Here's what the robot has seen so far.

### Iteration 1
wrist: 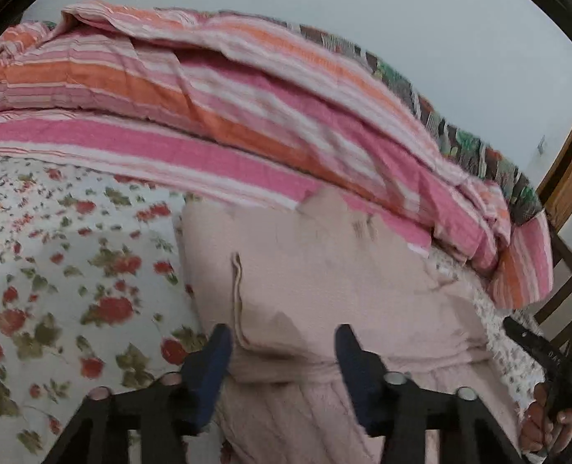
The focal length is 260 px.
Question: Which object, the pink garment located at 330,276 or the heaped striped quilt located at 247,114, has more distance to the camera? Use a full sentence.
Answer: Seen from the camera, of the pink garment located at 330,276 and the heaped striped quilt located at 247,114 the further one is the heaped striped quilt.


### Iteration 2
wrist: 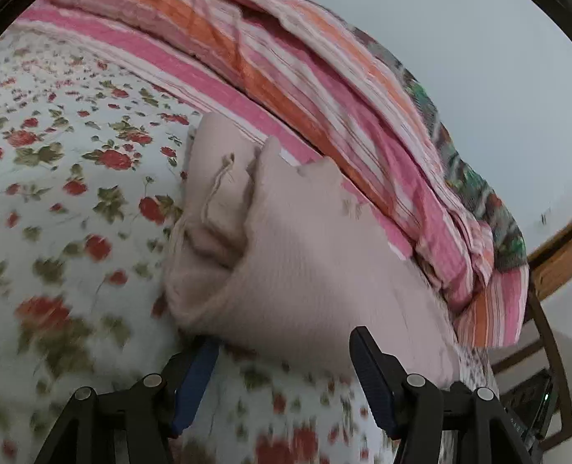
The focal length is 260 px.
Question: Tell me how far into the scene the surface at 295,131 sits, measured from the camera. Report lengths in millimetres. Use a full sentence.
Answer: Relative to the camera, the surface at 295,131 sits at a depth of 381 millimetres.

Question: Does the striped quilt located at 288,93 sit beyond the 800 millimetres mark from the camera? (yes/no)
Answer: no

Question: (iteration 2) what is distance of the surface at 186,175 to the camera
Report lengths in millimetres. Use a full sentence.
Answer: The surface at 186,175 appears at a camera distance of 177 millimetres.

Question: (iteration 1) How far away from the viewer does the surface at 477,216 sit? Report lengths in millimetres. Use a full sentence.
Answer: The camera's distance to the surface at 477,216 comes out to 457 millimetres.

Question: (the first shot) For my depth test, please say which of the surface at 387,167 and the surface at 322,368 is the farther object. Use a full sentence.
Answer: Comparing the surface at 322,368 and the surface at 387,167, the more distant object is the surface at 387,167.

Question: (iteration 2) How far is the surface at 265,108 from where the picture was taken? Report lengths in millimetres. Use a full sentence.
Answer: The estimated depth of the surface at 265,108 from the camera is 356 millimetres.

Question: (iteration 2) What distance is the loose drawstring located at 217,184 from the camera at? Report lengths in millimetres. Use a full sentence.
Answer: The camera is separated from the loose drawstring located at 217,184 by 147 millimetres.

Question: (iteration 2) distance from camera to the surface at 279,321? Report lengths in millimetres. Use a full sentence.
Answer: Measured from the camera, the surface at 279,321 is 110 millimetres away.

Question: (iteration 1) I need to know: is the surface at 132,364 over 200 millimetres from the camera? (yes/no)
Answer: no

